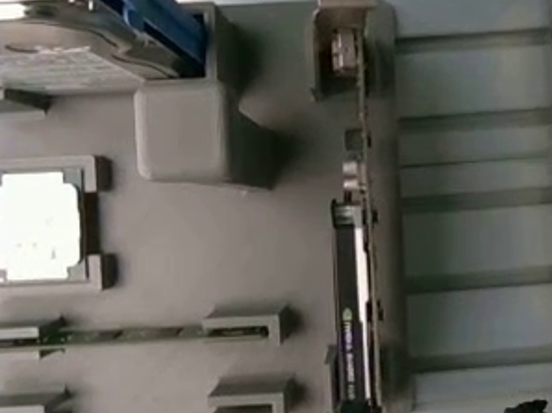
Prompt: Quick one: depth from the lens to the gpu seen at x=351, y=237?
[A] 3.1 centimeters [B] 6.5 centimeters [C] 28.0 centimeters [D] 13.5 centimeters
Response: [C] 28.0 centimeters

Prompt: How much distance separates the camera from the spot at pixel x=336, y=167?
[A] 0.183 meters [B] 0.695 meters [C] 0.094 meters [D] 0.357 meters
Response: [D] 0.357 meters

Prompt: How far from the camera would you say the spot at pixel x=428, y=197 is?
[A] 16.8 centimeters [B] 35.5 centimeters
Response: [B] 35.5 centimeters

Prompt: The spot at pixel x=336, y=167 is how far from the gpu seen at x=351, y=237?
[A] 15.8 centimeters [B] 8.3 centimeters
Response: [B] 8.3 centimeters

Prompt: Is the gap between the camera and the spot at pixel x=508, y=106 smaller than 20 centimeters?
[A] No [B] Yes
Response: [A] No

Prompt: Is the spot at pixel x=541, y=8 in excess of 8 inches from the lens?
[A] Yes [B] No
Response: [A] Yes

